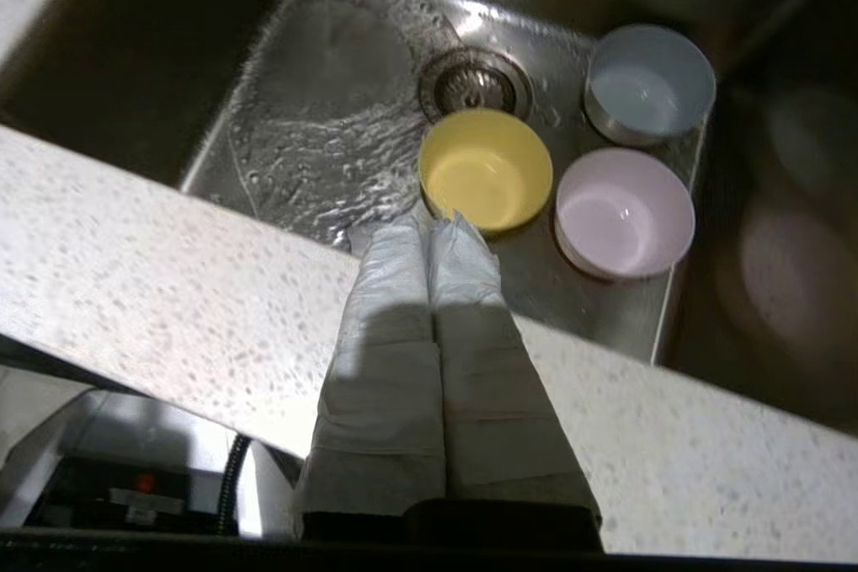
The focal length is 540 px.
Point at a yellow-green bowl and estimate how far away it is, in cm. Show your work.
Location: (485, 168)
Edges: (421, 143), (550, 196)
Size in pixels = √((550 - 421)² + (196 - 143)²) = 139 px
True size ≈ 12.3 cm
Depth = focal length × true size / size in pixels = 540 × 12.3 / 139 = 47.8 cm
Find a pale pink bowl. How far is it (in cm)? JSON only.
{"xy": [622, 211], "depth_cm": 50.3}
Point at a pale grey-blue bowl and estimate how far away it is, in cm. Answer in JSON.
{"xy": [648, 82], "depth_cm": 53.4}
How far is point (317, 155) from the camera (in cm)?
53.3
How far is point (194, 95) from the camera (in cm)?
49.7
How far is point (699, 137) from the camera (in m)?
0.520
